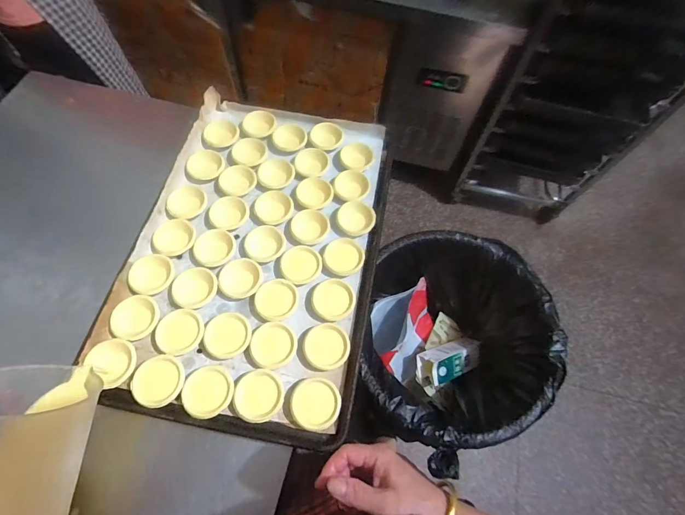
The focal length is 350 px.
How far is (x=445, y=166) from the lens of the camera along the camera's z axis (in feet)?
5.11

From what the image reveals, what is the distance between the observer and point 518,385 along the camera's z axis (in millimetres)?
890

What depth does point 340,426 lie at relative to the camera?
19.09 inches

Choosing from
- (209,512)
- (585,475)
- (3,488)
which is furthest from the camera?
(585,475)

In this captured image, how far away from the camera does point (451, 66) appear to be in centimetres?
128.6

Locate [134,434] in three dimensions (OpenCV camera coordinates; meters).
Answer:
(-0.290, 0.247, 0.490)

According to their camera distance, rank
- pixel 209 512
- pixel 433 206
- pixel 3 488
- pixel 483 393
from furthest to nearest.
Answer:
pixel 433 206
pixel 483 393
pixel 209 512
pixel 3 488

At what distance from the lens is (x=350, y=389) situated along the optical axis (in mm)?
501

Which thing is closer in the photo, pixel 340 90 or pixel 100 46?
pixel 100 46

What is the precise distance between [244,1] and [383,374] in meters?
1.25

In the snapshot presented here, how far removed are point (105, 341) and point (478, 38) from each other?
135.1cm

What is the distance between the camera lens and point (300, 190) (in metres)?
0.66

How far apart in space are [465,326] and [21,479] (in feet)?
3.52

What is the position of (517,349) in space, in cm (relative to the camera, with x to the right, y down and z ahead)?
(49.4, 26.1, 99.1)

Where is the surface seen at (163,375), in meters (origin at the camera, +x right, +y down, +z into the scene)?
(-0.258, 0.169, 0.504)

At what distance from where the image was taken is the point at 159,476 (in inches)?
18.77

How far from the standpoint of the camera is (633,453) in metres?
1.18

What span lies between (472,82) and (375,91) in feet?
1.12

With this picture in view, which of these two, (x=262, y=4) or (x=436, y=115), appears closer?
(x=262, y=4)

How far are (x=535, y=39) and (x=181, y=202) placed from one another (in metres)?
1.06

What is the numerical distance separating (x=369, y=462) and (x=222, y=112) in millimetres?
705

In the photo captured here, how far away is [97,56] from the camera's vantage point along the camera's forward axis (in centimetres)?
102.4

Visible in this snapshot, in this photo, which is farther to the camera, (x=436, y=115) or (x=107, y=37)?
(x=436, y=115)
